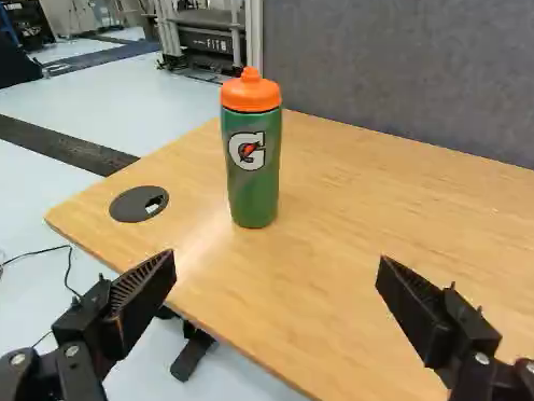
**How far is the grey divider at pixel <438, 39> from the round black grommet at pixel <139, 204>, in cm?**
approximately 67.1 cm

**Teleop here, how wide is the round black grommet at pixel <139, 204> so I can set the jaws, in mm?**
approximately 94 mm

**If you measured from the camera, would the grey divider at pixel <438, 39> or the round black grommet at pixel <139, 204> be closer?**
the round black grommet

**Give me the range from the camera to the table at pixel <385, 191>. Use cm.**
approximately 48.0 cm

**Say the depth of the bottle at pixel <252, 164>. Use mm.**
approximately 318 mm

